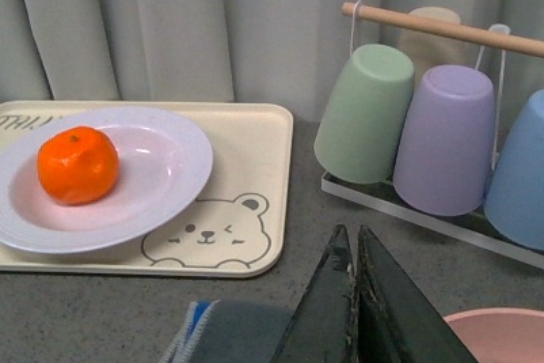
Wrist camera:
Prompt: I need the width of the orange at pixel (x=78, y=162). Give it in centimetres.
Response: The width across the orange at pixel (x=78, y=162) works out to 7.1 cm.

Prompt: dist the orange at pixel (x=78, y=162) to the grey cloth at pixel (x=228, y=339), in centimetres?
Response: Measured point to point, the orange at pixel (x=78, y=162) and the grey cloth at pixel (x=228, y=339) are 22.6 cm apart.

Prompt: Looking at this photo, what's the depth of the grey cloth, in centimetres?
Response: The estimated depth of the grey cloth from the camera is 38.2 cm.

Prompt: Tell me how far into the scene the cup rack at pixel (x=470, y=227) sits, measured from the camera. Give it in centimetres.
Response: The estimated depth of the cup rack at pixel (x=470, y=227) from the camera is 48.5 cm.

